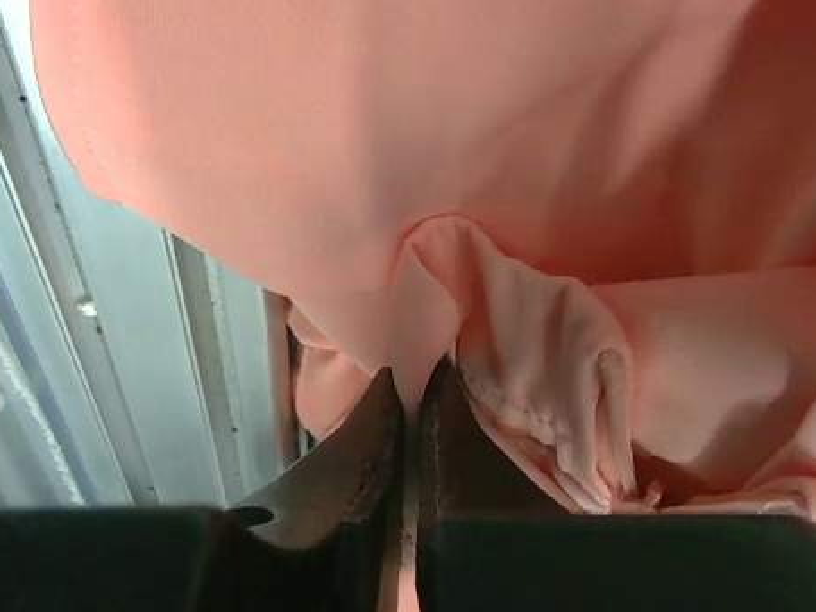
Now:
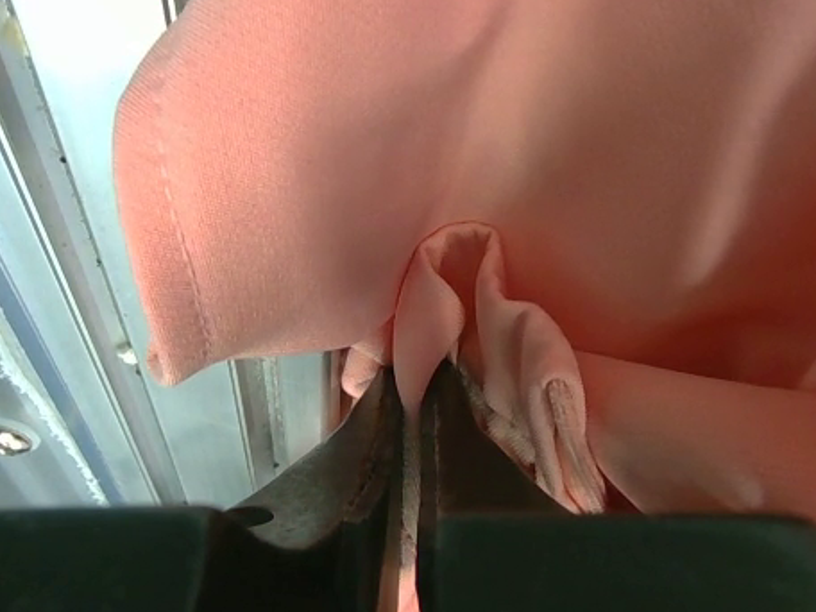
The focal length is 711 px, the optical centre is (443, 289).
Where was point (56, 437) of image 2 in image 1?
[19, 394]
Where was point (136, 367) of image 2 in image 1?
[96, 320]
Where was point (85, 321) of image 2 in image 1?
[45, 265]
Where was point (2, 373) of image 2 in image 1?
out of view
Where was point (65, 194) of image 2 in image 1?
[24, 129]
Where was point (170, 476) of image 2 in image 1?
[130, 440]
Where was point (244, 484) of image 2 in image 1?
[200, 445]
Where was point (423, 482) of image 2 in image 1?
on the gripper
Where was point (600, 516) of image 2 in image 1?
on the gripper
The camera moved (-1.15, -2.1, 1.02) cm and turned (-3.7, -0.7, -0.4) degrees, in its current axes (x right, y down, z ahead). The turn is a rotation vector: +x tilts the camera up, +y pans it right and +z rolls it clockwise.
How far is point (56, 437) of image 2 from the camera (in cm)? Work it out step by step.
Same point in image 1: (19, 394)
Lens distortion: small
Corrected for the turn = (19, 394) rotated by (3.7, 0.7, 0.4) degrees = (33, 344)
Parallax in y = 344 − 437 = -93 px
Pixels from centre = 344 − 289 = 55 px
Depth = (focal length × move down − pixels from centre × move ahead) ÷ parallax = (711 × (-2.1) − 55 × 1.02) ÷ (-93) = (-1493.1 − 56.1) ÷ (-93) = -1549.2 ÷ (-93) = 16.7 cm
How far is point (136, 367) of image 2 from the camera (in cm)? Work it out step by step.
Same point in image 1: (96, 320)
Lens distortion: small
Corrected for the turn = (96, 320) rotated by (3.7, 0.7, 0.4) degrees = (107, 272)
Parallax in y = 272 − 367 = -95 px
Pixels from centre = 272 − 289 = -17 px
Depth = (focal length × move down − pixels from centre × move ahead) ÷ parallax = (711 × (-2.1) − (-17) × 1.02) ÷ (-95) = (-1493.1 − (-17.34)) ÷ (-95) = -1475.76 ÷ (-95) = 15.5 cm
